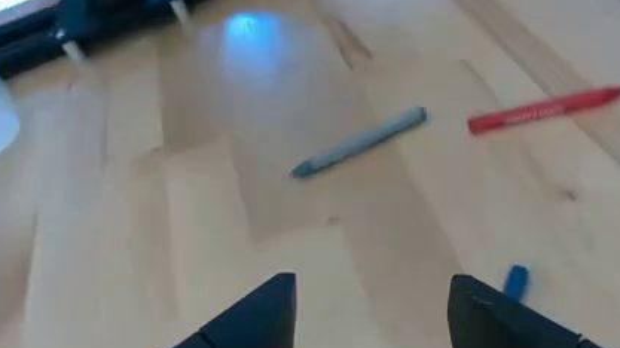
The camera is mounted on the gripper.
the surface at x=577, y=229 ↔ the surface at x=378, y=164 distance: 4.3 in.
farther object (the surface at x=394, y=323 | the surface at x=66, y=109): The surface at x=66, y=109.
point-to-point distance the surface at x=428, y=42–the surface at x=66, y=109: 11.7 in.
